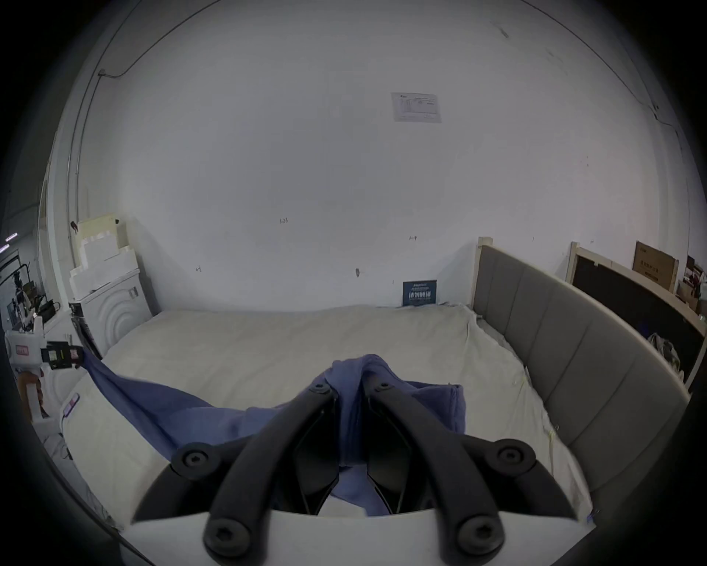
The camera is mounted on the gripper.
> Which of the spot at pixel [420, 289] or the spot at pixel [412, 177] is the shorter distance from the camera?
The spot at pixel [412, 177]
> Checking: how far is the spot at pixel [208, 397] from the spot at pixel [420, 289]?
~1.027 m
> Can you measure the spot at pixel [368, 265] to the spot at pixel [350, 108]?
~0.768 m
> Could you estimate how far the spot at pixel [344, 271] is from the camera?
~1.028 m
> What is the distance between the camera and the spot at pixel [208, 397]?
~0.500 m
